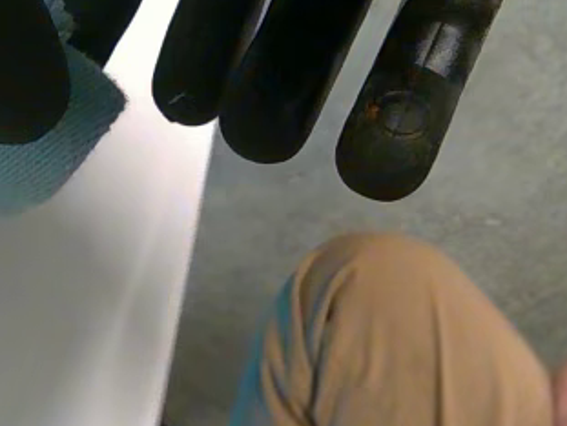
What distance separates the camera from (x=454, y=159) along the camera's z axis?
0.758 m

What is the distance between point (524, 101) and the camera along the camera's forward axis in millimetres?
711

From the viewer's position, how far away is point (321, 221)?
0.846m

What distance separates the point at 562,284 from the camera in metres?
0.842

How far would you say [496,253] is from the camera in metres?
0.829

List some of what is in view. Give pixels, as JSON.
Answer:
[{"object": "tan trouser leg", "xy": [407, 421]}]
